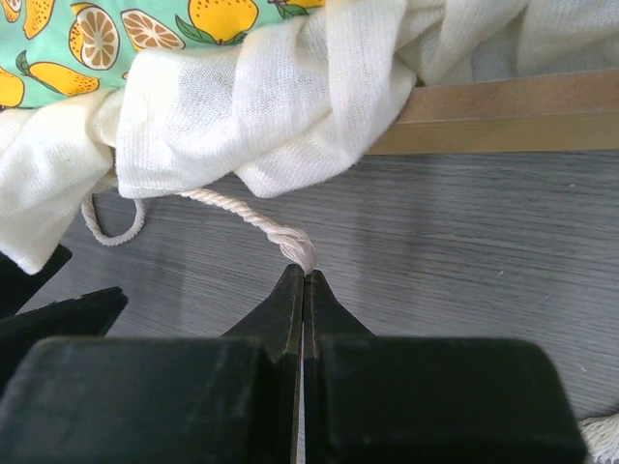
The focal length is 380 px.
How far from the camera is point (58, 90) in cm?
14.2

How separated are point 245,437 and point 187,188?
0.12 meters

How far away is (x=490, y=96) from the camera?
0.306 feet

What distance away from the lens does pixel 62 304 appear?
0.20 m

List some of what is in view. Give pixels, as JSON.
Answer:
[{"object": "cream tie cord", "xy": [238, 206]}]

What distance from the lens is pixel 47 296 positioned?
34.5 cm

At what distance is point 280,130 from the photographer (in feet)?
0.34

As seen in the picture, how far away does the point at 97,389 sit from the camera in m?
0.03

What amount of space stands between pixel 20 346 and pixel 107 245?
135mm

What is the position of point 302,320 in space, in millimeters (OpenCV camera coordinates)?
(-2, 22, 95)

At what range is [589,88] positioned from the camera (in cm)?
8.5

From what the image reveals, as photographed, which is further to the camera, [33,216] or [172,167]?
[33,216]

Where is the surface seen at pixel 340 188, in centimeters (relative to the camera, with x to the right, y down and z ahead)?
(1.7, -2.4, 21.7)

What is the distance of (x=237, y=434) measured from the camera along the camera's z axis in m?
0.03

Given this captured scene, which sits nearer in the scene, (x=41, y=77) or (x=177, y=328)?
(x=41, y=77)

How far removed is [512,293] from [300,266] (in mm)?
108

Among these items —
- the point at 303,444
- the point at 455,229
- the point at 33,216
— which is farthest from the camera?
the point at 303,444

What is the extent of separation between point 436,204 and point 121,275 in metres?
0.24
